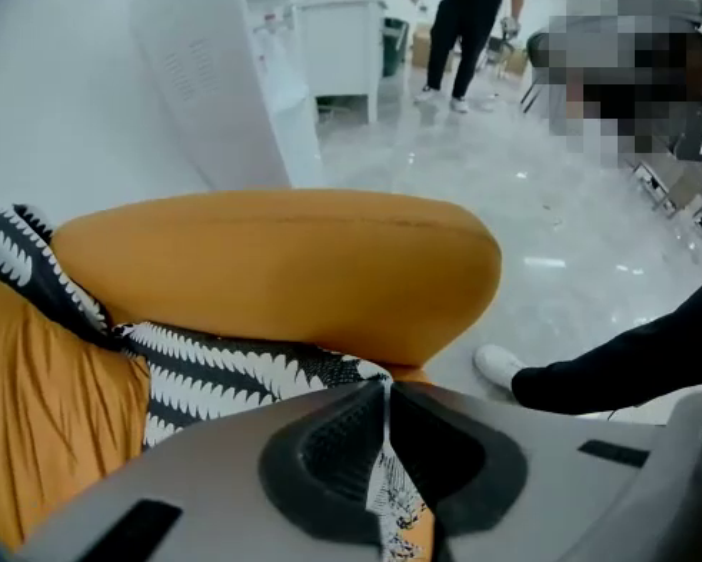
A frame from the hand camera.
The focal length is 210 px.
Work out how much farther the surface at (245, 173) lies from the camera than the point at (218, 372) does. Answer in millimetres.
339 mm
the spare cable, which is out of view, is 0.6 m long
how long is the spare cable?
0.6 m
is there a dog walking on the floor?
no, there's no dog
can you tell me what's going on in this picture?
a gripper camera looks out over a shiny pale floor, with someone's mustard-colored clothing up close and people in dark pants and white shoes farther out.
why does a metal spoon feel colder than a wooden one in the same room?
metal conducts heat away from your hand faster than wood does.
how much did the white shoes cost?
i can't tell what the shoes cost from a photo.
